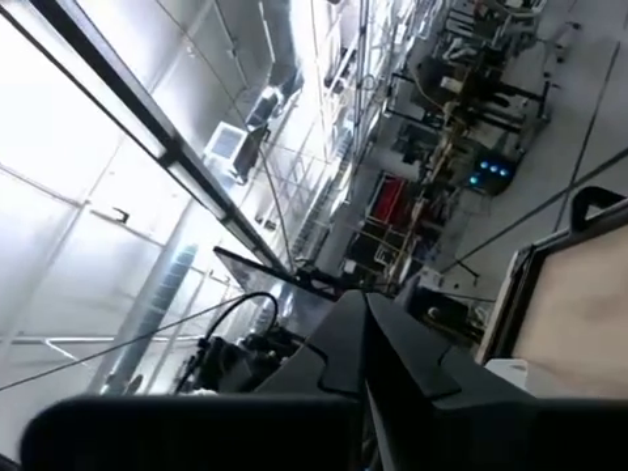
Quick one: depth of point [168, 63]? about 317.2 cm
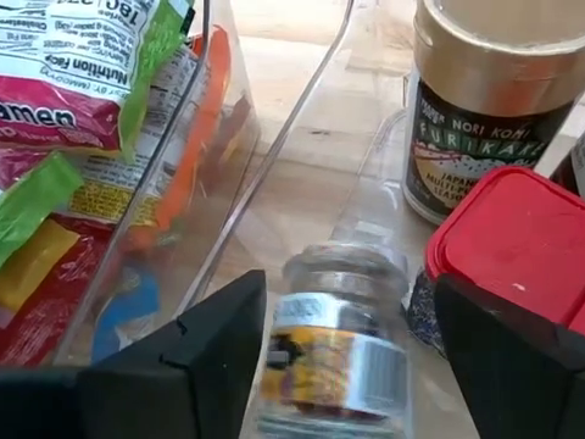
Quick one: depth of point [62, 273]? about 14.2 cm
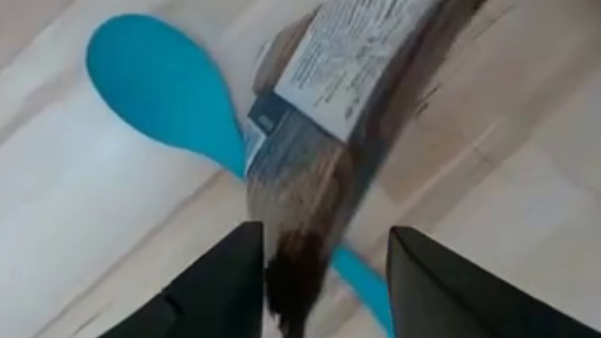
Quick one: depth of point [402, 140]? about 20.4 cm
